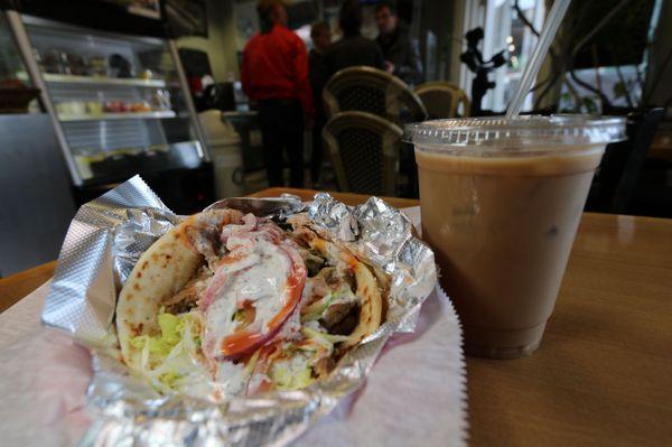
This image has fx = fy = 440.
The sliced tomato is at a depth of 21.7 centimeters.
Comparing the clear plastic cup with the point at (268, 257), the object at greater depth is the point at (268, 257).
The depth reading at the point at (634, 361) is 22.4 centimeters.
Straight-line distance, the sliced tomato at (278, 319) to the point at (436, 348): 7.7 centimeters.
